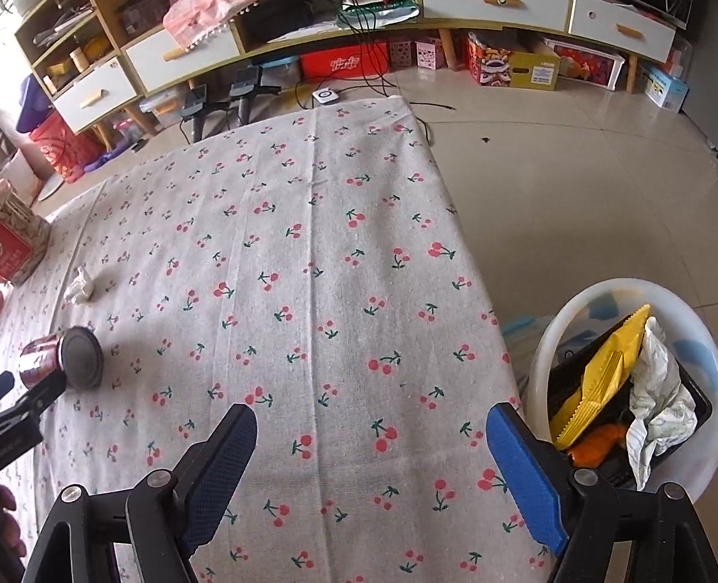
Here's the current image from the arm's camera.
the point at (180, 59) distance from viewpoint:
79.9 centimeters
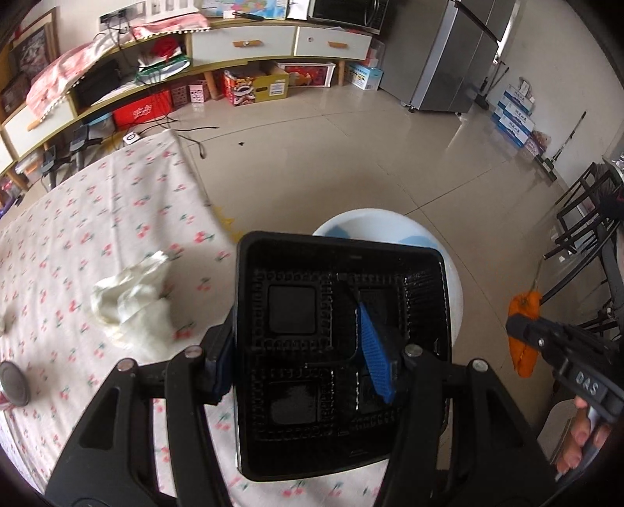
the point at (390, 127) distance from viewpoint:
101.0 centimeters
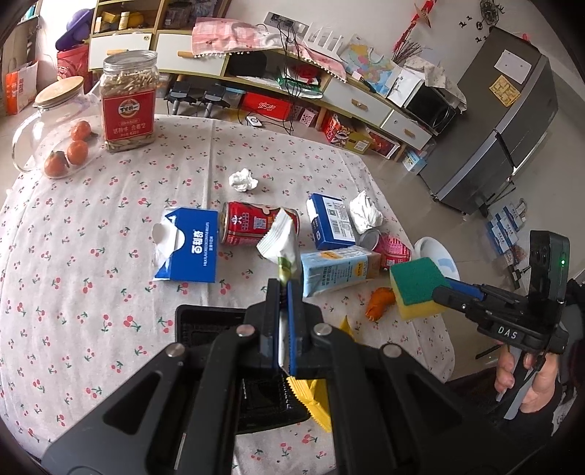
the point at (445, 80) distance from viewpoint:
87.5 centimeters
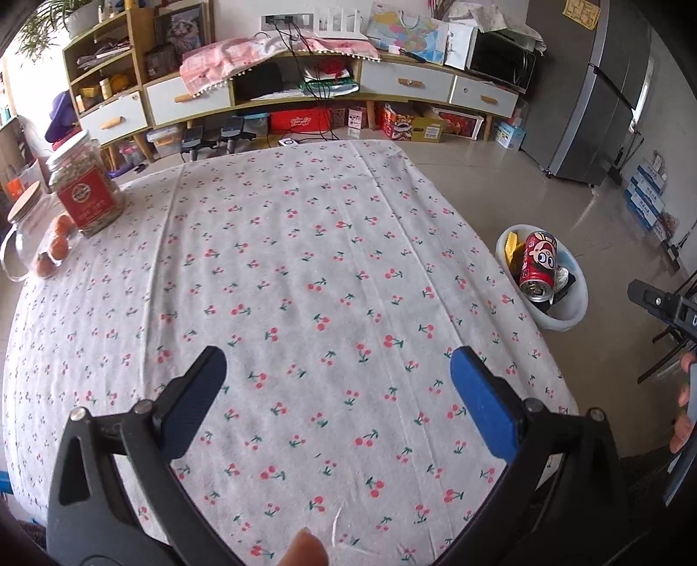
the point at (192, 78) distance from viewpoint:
73.5 centimeters
